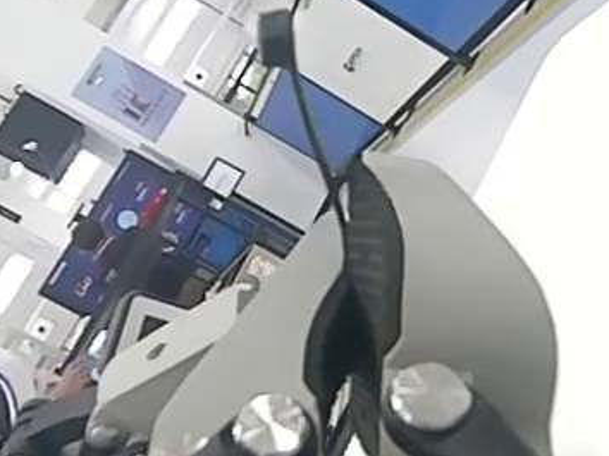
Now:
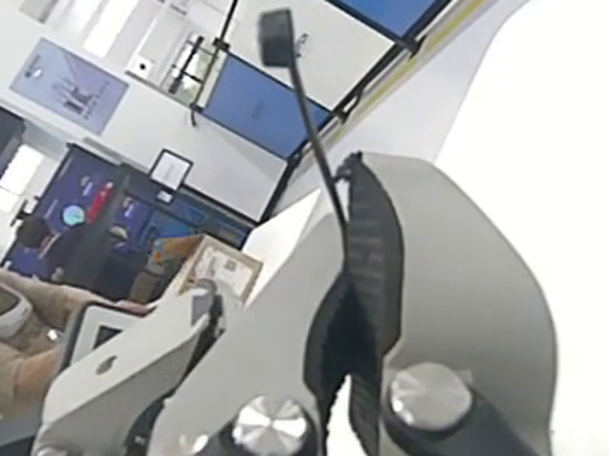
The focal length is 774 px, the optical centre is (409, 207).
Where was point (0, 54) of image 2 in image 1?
[65, 61]
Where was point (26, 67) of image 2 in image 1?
[88, 75]
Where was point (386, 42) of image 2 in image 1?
[439, 57]
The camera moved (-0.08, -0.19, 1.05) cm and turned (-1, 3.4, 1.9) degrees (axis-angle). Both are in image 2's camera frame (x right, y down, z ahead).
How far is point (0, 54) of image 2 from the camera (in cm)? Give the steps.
In image 1: (65, 61)
Lens distortion: small
Without the rotation = (65, 61) rotated by (1, -3.4, -1.9) degrees = (2, 55)
Disparity in x = 2 - 0 = 2 px, too small to triangulate
Depth ≈ 361.6 cm
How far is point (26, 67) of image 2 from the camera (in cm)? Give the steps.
In image 1: (88, 75)
Lens distortion: small
Without the rotation = (88, 75) rotated by (1, -3.4, -1.9) degrees = (27, 69)
Disparity in y = 69 - 67 = 2 px, too small to triangulate
Depth ≈ 365.9 cm
